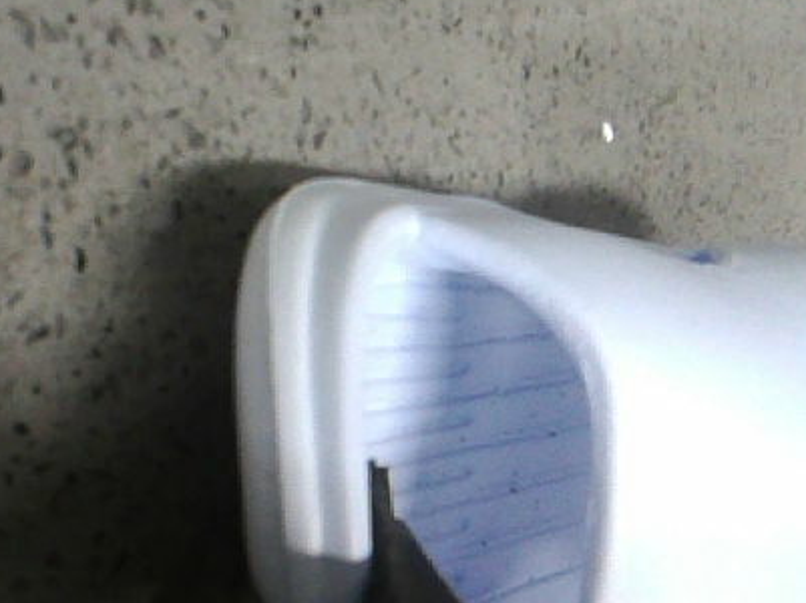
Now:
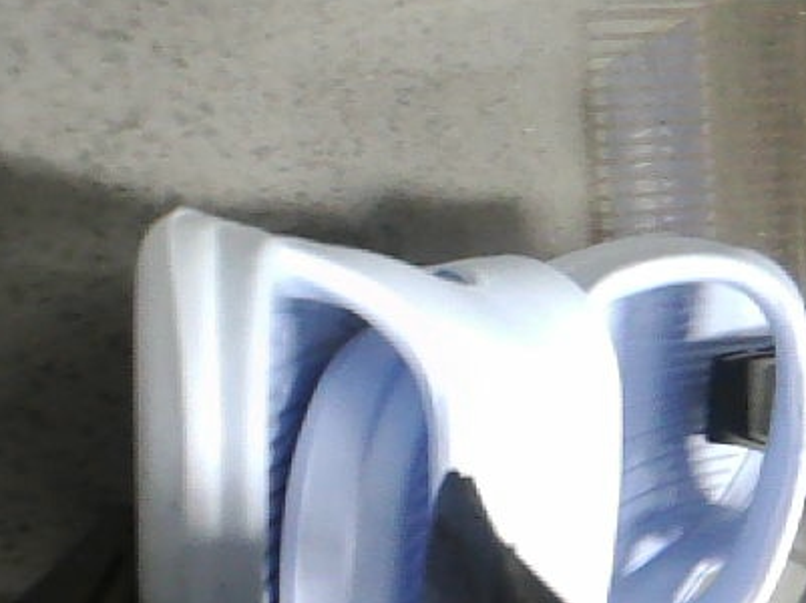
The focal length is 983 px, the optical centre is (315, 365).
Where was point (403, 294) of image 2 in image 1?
moved
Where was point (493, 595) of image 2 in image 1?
on the gripper
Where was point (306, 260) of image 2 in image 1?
moved
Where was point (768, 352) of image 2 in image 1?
out of view
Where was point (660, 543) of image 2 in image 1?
out of view
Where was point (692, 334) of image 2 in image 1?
out of view
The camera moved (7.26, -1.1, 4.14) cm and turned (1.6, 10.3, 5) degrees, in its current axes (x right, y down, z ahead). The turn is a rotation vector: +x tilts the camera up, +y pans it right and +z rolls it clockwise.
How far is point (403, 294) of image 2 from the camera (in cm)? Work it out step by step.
In image 1: it moved, so can't triangulate
Estimated depth ≈ 14.4 cm
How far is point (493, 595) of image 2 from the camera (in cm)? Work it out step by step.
In image 1: it moves with the camera, so can't triangulate
Estimated depth ≈ 10.4 cm
